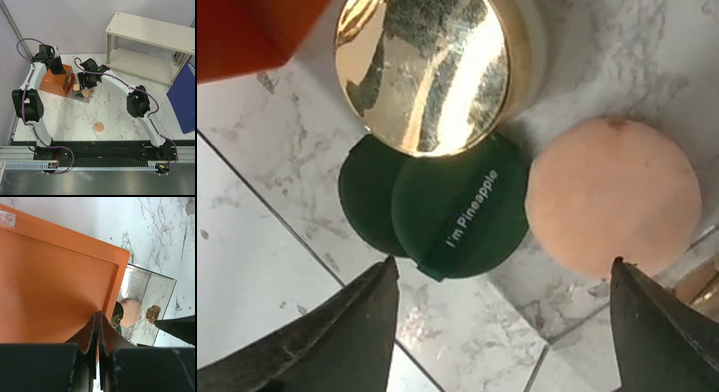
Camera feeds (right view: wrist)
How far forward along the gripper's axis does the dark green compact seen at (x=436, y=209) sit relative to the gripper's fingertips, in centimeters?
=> 4.4
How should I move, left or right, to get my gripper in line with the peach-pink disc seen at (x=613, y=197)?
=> right
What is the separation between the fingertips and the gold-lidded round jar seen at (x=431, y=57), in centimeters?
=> 6.3
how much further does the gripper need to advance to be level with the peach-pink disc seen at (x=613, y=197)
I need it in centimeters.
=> 4.3
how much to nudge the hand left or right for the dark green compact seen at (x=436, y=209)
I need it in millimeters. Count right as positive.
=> -23
